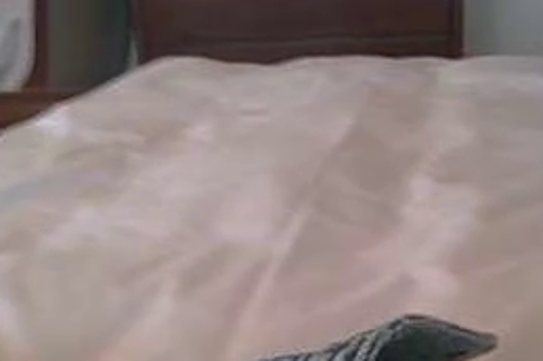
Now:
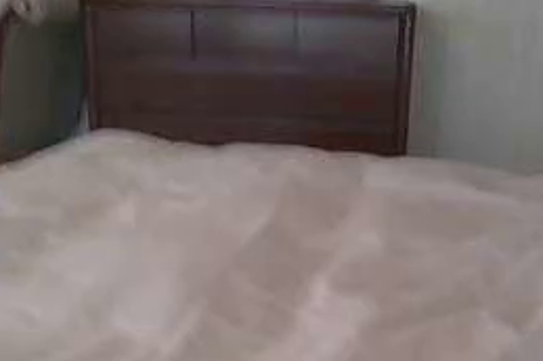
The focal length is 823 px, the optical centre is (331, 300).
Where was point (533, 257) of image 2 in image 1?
out of view
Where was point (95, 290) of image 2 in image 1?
[193, 201]
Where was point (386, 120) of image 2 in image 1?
[441, 23]
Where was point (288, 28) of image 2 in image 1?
out of view
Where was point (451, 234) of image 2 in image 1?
[542, 123]
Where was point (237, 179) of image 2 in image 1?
[310, 89]
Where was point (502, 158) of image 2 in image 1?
out of view
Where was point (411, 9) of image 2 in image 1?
out of view
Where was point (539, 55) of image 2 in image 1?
out of view
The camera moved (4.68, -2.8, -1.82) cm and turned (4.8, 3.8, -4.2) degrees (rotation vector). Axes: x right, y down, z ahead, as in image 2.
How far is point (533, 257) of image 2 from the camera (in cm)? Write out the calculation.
Same point in image 1: out of view, so can't triangulate
Depth ~ 95.2 cm
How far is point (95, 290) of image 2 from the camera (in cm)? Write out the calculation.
Same point in image 1: (193, 201)
Lens distortion: small
Without the rotation = (193, 201) rotated by (-4.8, -3.8, 4.2) degrees = (143, 258)
Parallax in x = 143 - 95 = 48 px
Pixels from centre = 143 - 331 = -188 px
Depth = (focal length * move right - pixels from centre * move ahead) / parallax = (823 * 4.68 - (-188) * (-1.82)) / 48 = (3851.64 - 342.16) / 48 = 3509.48 / 48 = 73.1 cm
